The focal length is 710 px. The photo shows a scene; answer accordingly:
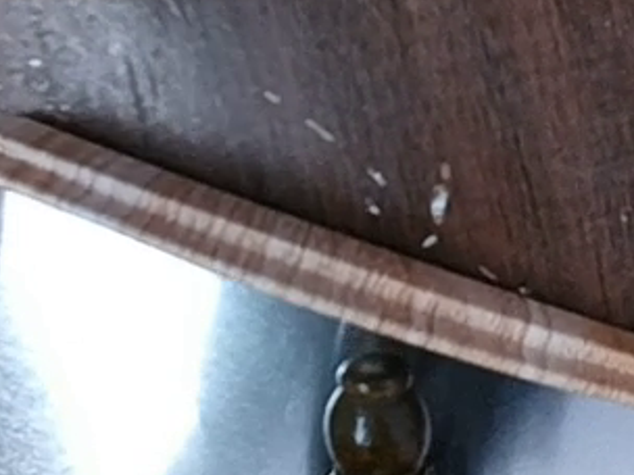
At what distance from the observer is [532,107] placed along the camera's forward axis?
85mm

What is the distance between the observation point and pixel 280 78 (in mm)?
89

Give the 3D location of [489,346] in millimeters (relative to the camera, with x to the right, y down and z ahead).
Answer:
(20, 13, 79)

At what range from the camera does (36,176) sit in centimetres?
8.1

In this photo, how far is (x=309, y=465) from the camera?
103 millimetres

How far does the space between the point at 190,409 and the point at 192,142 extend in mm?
40

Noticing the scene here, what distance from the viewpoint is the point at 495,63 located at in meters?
0.09

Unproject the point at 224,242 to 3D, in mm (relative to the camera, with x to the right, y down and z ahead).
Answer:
(-11, 1, 81)

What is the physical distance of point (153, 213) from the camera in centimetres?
8.1

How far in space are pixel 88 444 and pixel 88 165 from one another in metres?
0.05

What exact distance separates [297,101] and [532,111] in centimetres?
3.0

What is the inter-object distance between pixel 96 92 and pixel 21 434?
5.9 cm

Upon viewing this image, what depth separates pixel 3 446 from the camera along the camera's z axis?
11.1 cm

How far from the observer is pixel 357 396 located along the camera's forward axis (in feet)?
0.27

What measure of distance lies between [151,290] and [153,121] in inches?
0.92

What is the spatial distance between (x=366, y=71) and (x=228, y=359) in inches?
1.74

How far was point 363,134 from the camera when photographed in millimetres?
89

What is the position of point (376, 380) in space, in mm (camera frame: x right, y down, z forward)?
(7, 17, 83)
